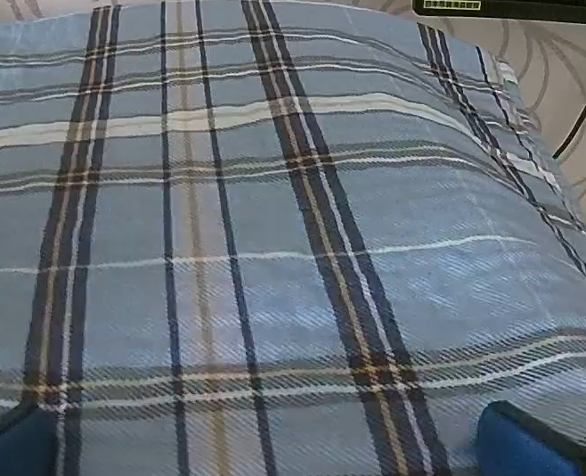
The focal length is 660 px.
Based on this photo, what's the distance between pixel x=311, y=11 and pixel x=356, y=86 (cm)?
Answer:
9.3 centimeters
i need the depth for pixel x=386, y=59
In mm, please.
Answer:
323 millimeters
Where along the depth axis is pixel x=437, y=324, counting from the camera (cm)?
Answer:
18.2 centimeters
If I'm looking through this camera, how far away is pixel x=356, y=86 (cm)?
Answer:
29.3 centimeters
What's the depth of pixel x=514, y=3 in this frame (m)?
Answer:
0.438 meters
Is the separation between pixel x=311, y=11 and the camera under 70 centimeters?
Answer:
yep
